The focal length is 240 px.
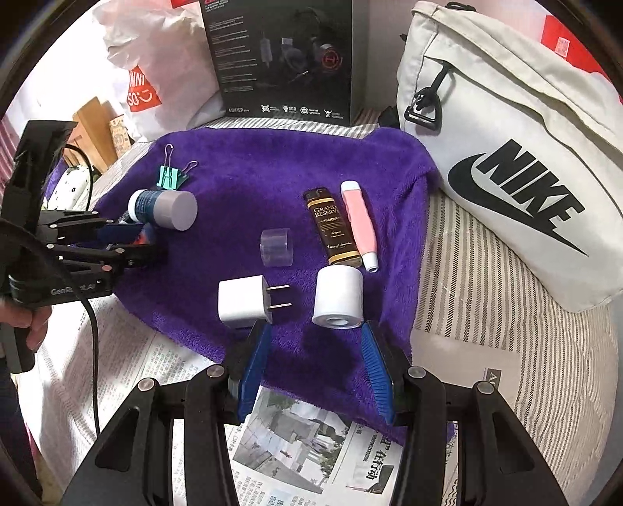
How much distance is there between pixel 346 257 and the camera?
0.542 feet

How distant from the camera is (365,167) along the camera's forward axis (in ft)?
0.68

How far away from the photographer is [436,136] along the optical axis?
6.64 inches

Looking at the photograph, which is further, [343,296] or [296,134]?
[296,134]

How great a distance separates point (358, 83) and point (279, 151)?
0.16m

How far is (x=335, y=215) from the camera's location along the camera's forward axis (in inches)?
7.26

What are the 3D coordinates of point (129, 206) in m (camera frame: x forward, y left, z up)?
(0.181, 0.187, 0.059)

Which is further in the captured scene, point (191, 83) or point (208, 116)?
point (208, 116)

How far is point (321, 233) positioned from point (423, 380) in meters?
0.13

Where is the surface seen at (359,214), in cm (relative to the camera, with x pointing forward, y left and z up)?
(18.2, -3.3, 3.9)

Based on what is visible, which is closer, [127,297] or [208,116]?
[127,297]

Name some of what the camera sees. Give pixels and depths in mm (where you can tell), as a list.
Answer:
- brown lighter [333,228]: 178 mm
- white plug adapter [245,302]: 135 mm
- pink tube [358,224]: 177 mm
- white cylinder cap [338,298]: 131 mm
- clear cap [277,247]

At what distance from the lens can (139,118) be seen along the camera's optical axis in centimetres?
26.3

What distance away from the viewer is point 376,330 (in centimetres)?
10.4

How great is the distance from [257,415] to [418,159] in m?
0.23

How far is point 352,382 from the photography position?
13.0cm

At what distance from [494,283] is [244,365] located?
0.651ft

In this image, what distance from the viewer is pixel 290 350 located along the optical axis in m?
0.14
